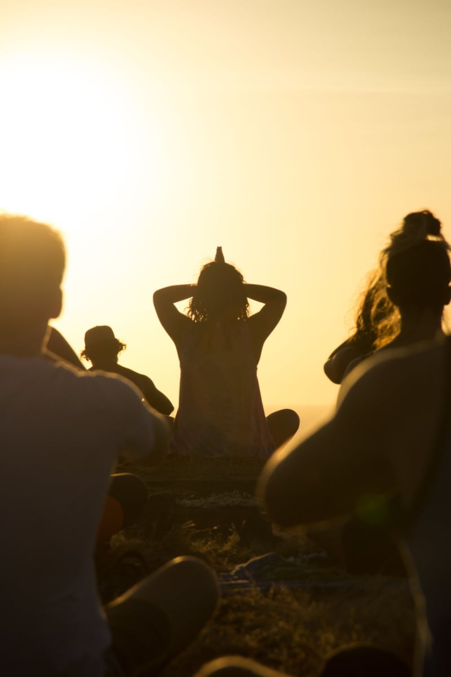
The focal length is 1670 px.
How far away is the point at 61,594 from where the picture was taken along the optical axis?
402cm

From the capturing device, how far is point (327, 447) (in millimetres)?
3631

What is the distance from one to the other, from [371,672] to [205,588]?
3.28 ft

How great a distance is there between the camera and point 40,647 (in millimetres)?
3967

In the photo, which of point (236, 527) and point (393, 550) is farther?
point (236, 527)

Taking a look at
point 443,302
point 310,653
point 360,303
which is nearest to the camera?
point 443,302

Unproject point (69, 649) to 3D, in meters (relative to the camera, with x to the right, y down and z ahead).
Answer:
(-0.37, 0.74, 3.98)

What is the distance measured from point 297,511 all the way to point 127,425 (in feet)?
2.25

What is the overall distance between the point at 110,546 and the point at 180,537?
0.48m

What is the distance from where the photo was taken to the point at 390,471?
3639 mm

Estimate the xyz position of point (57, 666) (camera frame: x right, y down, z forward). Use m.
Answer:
(-0.40, 0.79, 3.99)

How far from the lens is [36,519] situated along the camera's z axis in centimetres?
397

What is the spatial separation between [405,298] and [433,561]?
1651mm

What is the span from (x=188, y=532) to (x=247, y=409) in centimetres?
560

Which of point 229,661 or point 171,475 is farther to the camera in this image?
point 171,475

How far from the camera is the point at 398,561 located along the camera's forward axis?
309 inches

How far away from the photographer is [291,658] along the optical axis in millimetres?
6270

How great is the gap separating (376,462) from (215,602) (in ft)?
5.89

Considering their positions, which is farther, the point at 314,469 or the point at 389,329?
the point at 389,329

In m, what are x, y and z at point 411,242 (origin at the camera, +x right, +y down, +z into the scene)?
(0.62, -0.32, 5.55)

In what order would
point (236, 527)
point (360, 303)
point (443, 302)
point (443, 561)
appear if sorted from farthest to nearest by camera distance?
point (236, 527)
point (360, 303)
point (443, 302)
point (443, 561)

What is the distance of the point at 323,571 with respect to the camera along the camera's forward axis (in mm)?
8383

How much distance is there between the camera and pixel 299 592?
7680mm
